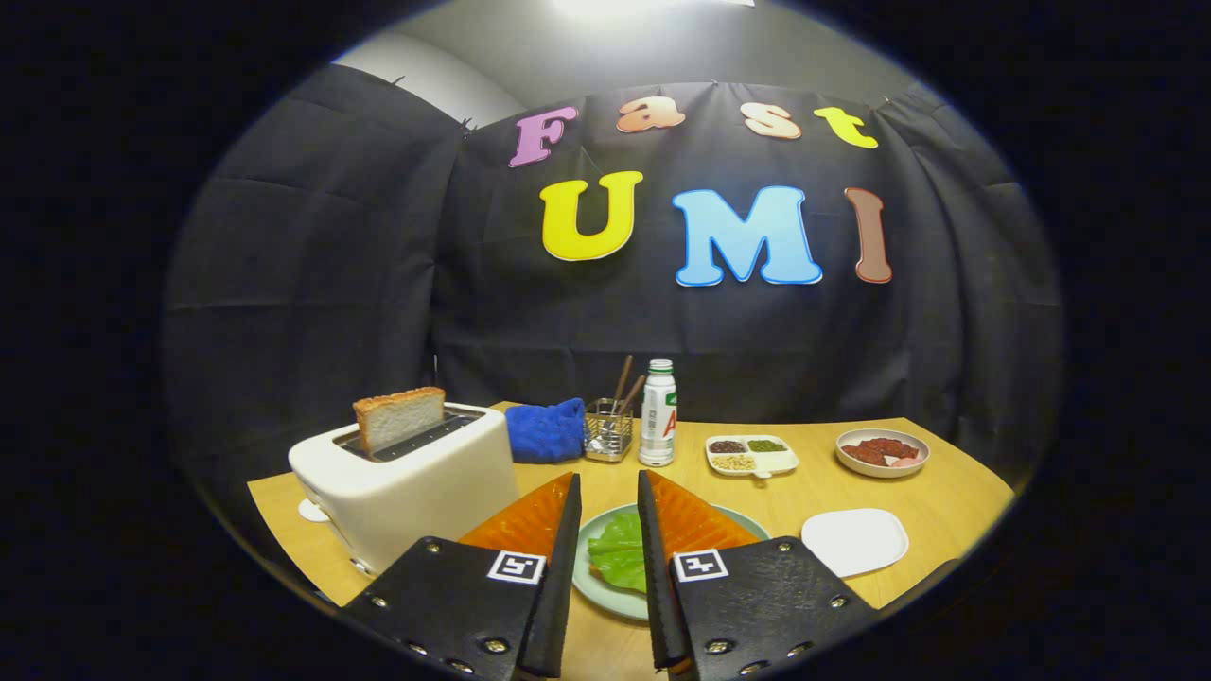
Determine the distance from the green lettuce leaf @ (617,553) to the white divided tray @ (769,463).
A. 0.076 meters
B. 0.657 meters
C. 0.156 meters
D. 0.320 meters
D
